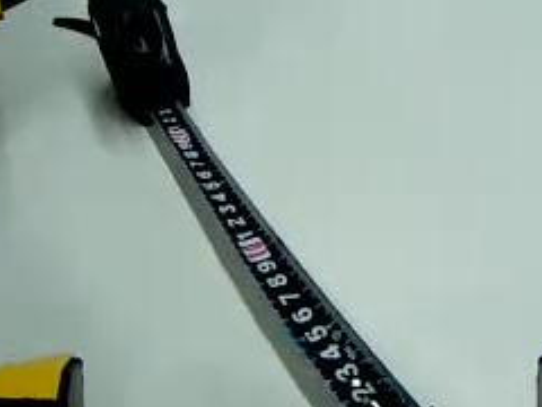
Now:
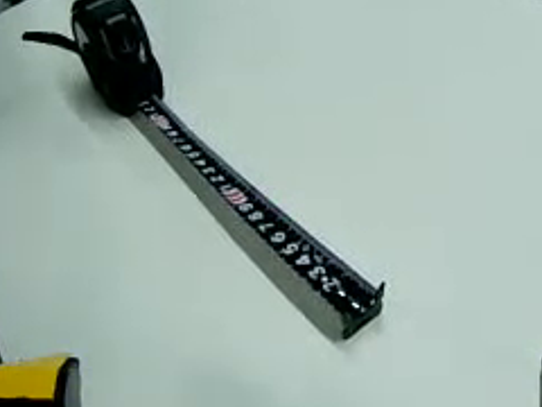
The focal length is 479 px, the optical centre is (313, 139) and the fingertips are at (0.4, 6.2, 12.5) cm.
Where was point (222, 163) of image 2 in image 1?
[234, 186]
